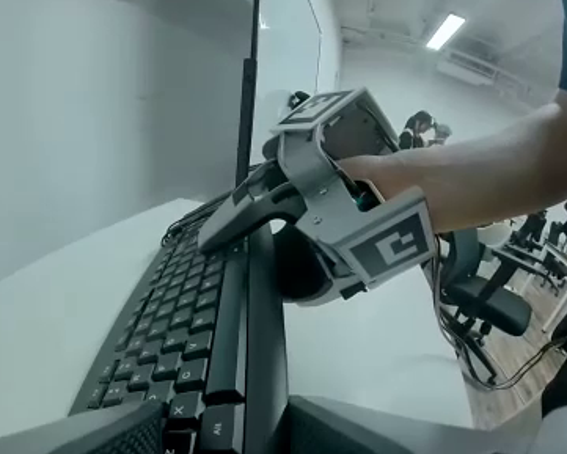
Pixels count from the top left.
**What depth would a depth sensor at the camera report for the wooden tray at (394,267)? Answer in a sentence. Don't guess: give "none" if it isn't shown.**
none

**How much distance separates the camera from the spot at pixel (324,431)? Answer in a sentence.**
It's roughly 5.8 centimetres from the lens.

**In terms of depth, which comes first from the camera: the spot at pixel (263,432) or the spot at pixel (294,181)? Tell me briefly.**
The spot at pixel (263,432), I think.

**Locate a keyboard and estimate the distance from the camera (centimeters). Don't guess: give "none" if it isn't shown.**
(182,330), 10.8 centimetres

